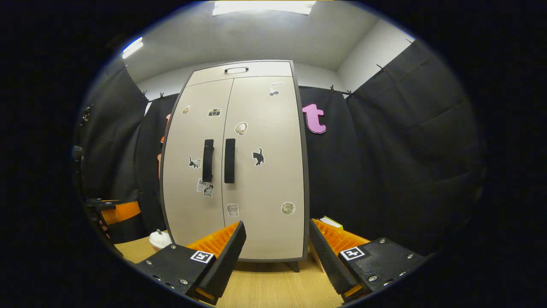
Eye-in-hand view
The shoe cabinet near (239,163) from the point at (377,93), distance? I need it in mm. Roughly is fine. Approx. 1029 mm
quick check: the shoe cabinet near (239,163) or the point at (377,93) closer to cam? The shoe cabinet near (239,163)
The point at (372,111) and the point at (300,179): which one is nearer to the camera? The point at (300,179)
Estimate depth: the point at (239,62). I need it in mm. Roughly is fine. Approx. 533 mm
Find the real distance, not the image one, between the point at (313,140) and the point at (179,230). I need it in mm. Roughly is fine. Approx. 963 mm
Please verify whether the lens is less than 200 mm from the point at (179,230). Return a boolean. False
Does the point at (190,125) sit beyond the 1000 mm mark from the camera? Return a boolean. False
